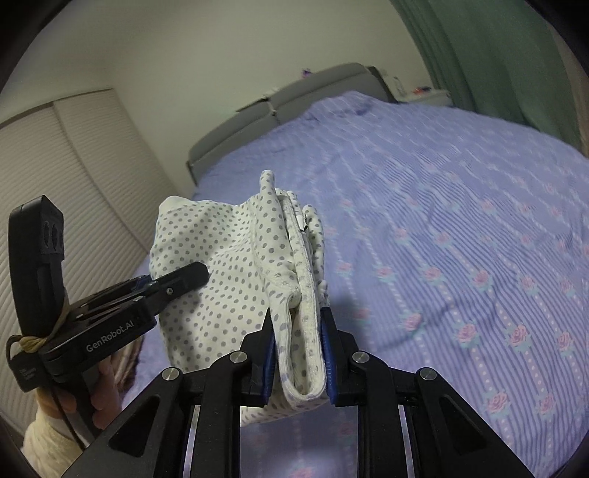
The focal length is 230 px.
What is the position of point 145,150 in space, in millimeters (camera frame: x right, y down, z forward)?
(-1669, -1126, 1901)

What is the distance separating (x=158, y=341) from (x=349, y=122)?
3.640 feet

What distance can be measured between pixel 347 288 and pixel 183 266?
0.659 feet

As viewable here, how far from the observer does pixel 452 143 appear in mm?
403

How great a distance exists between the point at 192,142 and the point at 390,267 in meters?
2.370

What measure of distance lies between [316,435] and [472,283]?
0.237m

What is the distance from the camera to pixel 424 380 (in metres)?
0.064

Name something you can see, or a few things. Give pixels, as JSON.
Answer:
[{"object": "louvred closet door", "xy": [73, 177]}]

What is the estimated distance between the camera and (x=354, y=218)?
38.6 cm

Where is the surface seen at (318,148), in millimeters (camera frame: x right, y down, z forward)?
(81, -407, 814)

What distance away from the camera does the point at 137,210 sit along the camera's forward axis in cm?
166.6

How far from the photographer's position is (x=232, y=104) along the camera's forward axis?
68.87 inches

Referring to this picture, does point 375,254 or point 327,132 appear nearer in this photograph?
point 375,254

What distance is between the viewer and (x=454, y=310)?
200mm

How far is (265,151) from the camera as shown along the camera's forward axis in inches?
51.04

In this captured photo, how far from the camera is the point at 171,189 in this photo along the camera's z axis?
2191mm

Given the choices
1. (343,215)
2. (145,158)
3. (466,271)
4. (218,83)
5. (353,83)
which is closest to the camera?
(466,271)

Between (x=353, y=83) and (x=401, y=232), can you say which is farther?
(x=353, y=83)
